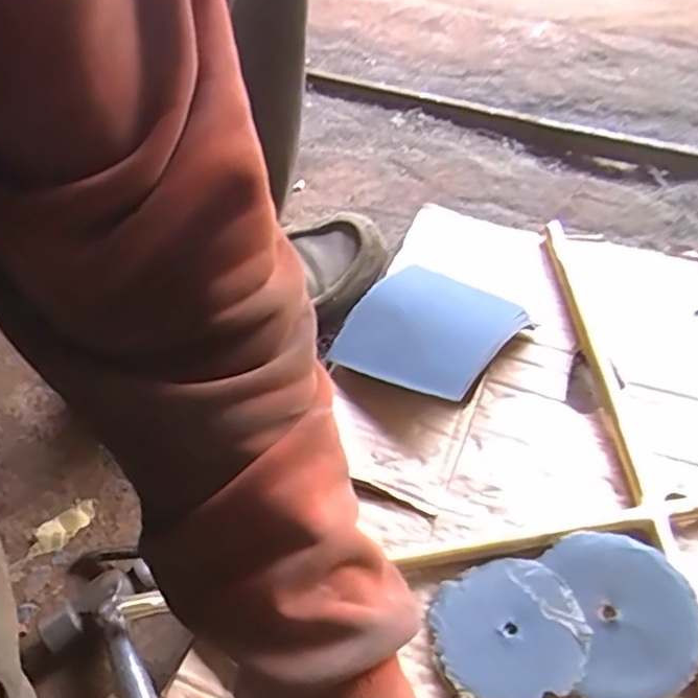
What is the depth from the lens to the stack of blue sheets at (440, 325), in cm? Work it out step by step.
Edge pixels: (327, 360), (529, 319)
Real size across the view ≈ 17.4 cm
Apparent size = √((529 − 327)² + (360 − 319)²) = 206 px
Focal length ≈ 630 px
Depth = focal length × real size ÷ apparent size = 630 × 17.4 ÷ 206 = 53.2 cm
